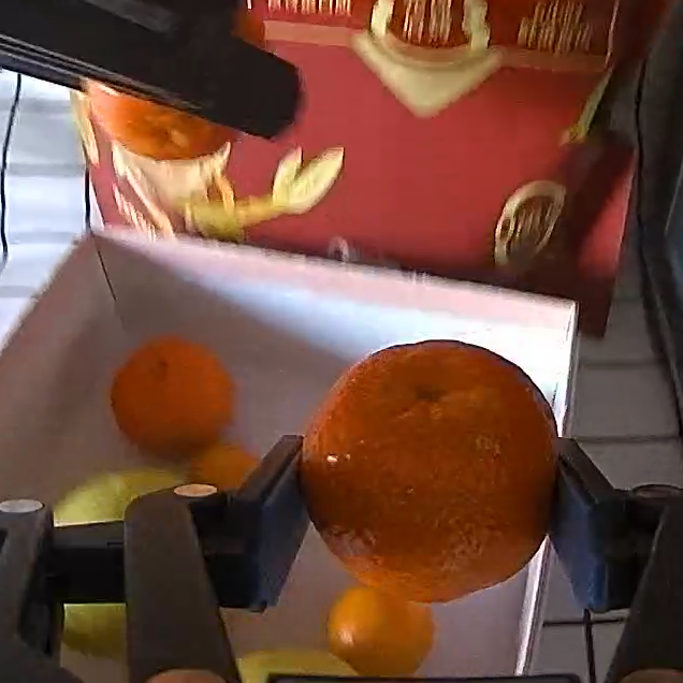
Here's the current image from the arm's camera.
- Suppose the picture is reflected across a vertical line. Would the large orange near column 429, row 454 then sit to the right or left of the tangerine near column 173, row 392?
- left
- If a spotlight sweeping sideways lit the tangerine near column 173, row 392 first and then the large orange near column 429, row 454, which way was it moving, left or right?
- right
